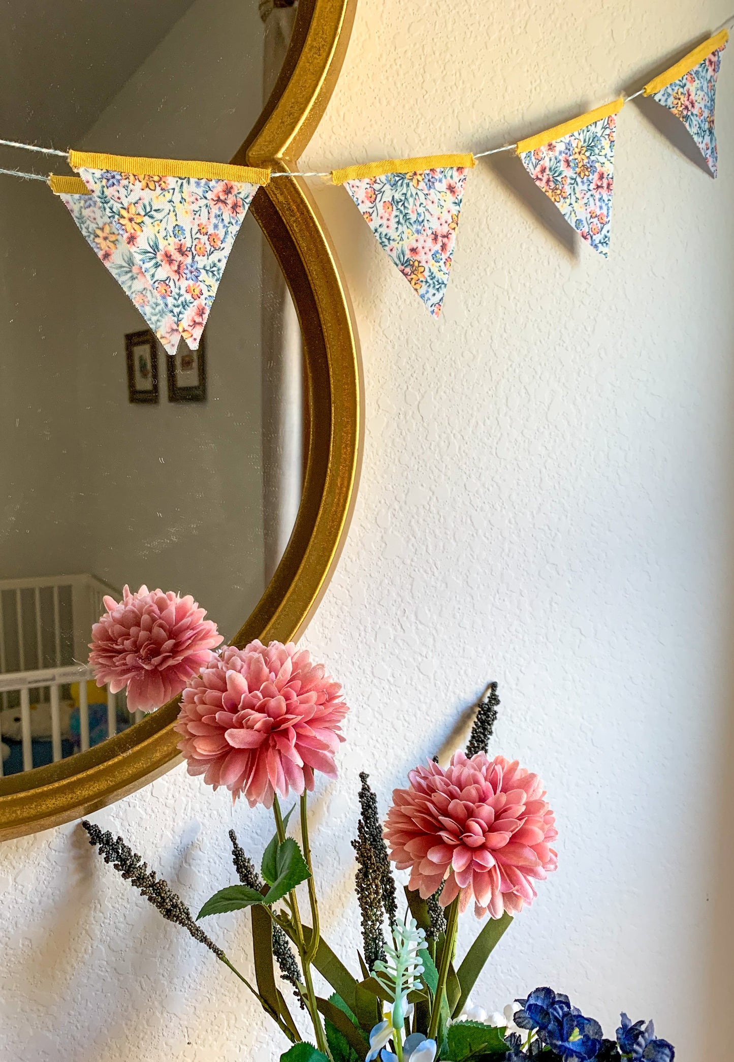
(1) depth of pixel (285, 683)
(in cm) Tell me briefly.
Solution: It's 59.5cm away.
(2) distance the white flower sprig located at (402, 968) and the green stem located at (311, 882)
(in cm) Tell me briefly.
Solution: Roughly 7.8cm in a straight line.
(3) Compute the depth of the white flower sprig in camera coordinates. (in cm) Tell me briefly.
Solution: Maybe 56.7cm.
(4) Quick one: depth of the yellow fabric trim on flag located at (167, 168) (cm)? Tell me briefly.
Solution: I'd estimate 67.9cm.
(5) Let me check the distance from the green leaf located at (264, 957) to the pink pom pom flower located at (260, 722). (in cm) Tell me briefly.
Solution: I'd say 17.4cm.
(6) Which of the pink pom pom flower located at (260, 722) and pixel (415, 47) is at the greater distance from the camera? Tell me briefly.
Solution: Pixel (415, 47) is further away.
(7) How far into the scene is the green stem located at (311, 882), counting from the camera (cm)? Tell me briefly.
Solution: The camera is 62.1cm from the green stem located at (311, 882).
(8) Work out how far pixel (268, 698) is from the yellow fabric trim on flag located at (167, 168). (in cm) Tell me briefly.
Solution: They're about 33.7cm apart.
